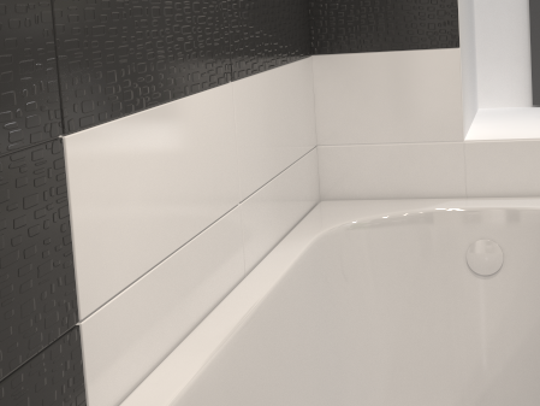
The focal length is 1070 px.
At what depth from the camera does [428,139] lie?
3.22 m

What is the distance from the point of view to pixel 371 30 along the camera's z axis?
10.5 feet

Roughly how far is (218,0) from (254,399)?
848 mm

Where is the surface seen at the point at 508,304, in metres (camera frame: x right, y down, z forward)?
(0.68, 0.29, 3.07)

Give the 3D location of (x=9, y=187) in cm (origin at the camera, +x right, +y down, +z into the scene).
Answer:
(-34, -2, 139)

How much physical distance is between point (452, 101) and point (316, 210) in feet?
1.71

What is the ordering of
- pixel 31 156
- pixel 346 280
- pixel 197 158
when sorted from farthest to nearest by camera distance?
pixel 346 280, pixel 197 158, pixel 31 156

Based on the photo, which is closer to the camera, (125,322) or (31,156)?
(31,156)

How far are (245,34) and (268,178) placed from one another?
394 mm

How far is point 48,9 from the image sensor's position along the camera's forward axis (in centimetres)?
150

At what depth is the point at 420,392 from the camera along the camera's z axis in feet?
10.2

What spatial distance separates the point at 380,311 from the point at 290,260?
0.55m

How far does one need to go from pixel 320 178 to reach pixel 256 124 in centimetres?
75

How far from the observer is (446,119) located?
319 cm

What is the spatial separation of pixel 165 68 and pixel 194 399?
1.98 feet

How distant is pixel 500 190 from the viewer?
10.5ft

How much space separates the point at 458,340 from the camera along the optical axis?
311cm

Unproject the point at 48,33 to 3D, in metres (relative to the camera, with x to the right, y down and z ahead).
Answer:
(-0.31, -0.24, 1.50)

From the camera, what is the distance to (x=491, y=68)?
396cm

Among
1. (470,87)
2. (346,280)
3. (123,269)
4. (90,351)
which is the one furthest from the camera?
(470,87)

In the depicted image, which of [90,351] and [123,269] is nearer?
[90,351]

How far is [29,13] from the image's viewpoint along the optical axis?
145 cm

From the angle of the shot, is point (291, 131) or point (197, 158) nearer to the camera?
point (197, 158)
